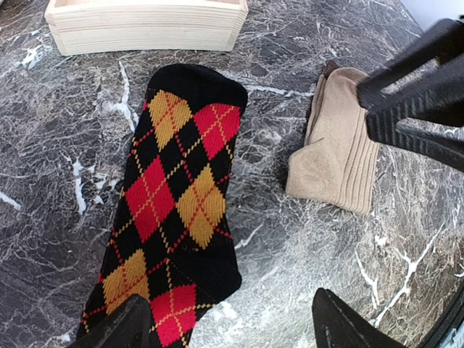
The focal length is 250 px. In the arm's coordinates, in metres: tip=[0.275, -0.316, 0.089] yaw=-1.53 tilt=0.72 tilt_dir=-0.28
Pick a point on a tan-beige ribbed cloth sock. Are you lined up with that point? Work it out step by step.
Tan-beige ribbed cloth sock: at (332, 170)
Going straight down, the gripper lands at: (207, 284)
Offset right in the picture: about 0.108 m
Offset up in the picture: about 0.082 m
Picture right, in the arm's axes = (cos(yaw), sin(yaw)) = (cos(-1.53), sin(-1.53)) = (0.041, -0.999)
Picture up, in the arm's axes = (-sin(yaw), cos(yaw)) = (0.999, 0.041)
Move = offset right * picture right + offset up * picture up = 0.108 * (0.041, -0.999) + 0.082 * (0.999, 0.041) = (0.086, -0.105) m
Goal = tip + move = (0.275, -0.316) + (0.086, -0.105) = (0.361, -0.421) m
Length of the move = sqrt(0.086^2 + (-0.105)^2) = 0.136 m
Lined up (within 0.02 m)? 0.136 >= 0.02, so no
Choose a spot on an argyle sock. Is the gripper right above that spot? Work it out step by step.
Argyle sock: at (170, 254)
Going straight down, the gripper lands at: (207, 284)
Offset right in the picture: about -0.022 m
Offset up in the picture: about 0.019 m
Picture right, in the arm's axes = (cos(yaw), sin(yaw)) = (cos(-1.53), sin(-1.53)) = (0.041, -0.999)
Picture up, in the arm's axes = (-sin(yaw), cos(yaw)) = (0.999, 0.041)
Move = offset right * picture right + offset up * picture up = -0.022 * (0.041, -0.999) + 0.019 * (0.999, 0.041) = (0.018, 0.023) m
Goal = tip + move = (0.275, -0.316) + (0.018, 0.023) = (0.293, -0.293) m
Length of the move = sqrt(0.018^2 + 0.023^2) = 0.029 m
Lined up (within 0.02 m)? 0.029 >= 0.02, so no
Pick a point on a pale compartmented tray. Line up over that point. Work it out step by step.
Pale compartmented tray: at (84, 25)
Going straight down, the gripper lands at: (207, 284)
Offset right in the picture: about -0.104 m
Offset up in the picture: about 0.180 m
Picture right, in the arm's axes = (cos(yaw), sin(yaw)) = (cos(-1.53), sin(-1.53)) = (0.041, -0.999)
Picture up, in the arm's axes = (-sin(yaw), cos(yaw)) = (0.999, 0.041)
Move = offset right * picture right + offset up * picture up = -0.104 * (0.041, -0.999) + 0.180 * (0.999, 0.041) = (0.176, 0.111) m
Goal = tip + move = (0.275, -0.316) + (0.176, 0.111) = (0.451, -0.205) m
Length of the move = sqrt(0.176^2 + 0.111^2) = 0.208 m
Lined up already (within 0.02 m)? 0.208 >= 0.02, so no
